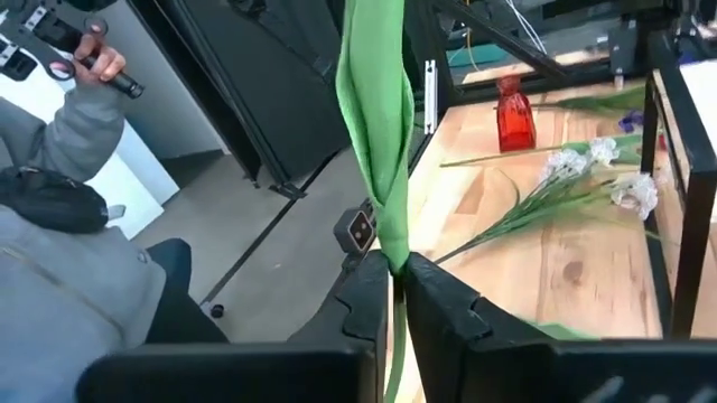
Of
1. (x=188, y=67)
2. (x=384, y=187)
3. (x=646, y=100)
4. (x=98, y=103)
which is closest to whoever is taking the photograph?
(x=384, y=187)

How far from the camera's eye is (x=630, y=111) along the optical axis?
21.09 inches

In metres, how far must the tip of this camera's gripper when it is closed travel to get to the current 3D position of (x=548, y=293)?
0.308

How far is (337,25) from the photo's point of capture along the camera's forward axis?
2.574 meters

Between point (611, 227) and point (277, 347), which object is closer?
point (277, 347)

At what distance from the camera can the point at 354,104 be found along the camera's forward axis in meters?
0.095

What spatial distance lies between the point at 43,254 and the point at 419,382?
54.2cm

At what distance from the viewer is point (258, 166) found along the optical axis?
3.021 m

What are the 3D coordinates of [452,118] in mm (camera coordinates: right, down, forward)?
(175, -170, 738)

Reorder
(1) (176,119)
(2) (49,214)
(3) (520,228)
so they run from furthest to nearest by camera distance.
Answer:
(1) (176,119), (2) (49,214), (3) (520,228)

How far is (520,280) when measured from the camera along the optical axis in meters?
0.379

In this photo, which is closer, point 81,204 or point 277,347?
point 277,347

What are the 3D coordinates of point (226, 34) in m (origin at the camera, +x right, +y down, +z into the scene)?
(-0.833, -1.004, 2.163)

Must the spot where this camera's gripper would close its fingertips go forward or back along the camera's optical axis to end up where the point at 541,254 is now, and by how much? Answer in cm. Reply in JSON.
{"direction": "forward", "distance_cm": 28.6}

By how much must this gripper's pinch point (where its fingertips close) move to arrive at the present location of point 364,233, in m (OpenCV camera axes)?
(-0.012, 0.025, 0.390)

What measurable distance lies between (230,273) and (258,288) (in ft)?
1.001

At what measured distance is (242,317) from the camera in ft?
5.846

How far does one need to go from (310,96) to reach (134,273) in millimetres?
2170

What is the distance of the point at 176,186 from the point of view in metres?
3.516

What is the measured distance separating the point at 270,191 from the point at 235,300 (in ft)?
3.533

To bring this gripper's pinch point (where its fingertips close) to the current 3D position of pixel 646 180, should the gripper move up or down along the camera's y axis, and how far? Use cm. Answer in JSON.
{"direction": "up", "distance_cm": 4.0}

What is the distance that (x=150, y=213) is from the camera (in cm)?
320.6

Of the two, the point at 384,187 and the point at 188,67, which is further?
the point at 188,67

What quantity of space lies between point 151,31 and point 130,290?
237.1 cm

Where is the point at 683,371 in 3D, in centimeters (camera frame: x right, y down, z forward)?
(3.2, 1.7, 3.6)

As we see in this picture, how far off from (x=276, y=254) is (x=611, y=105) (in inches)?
72.82

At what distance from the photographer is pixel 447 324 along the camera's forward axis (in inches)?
2.61
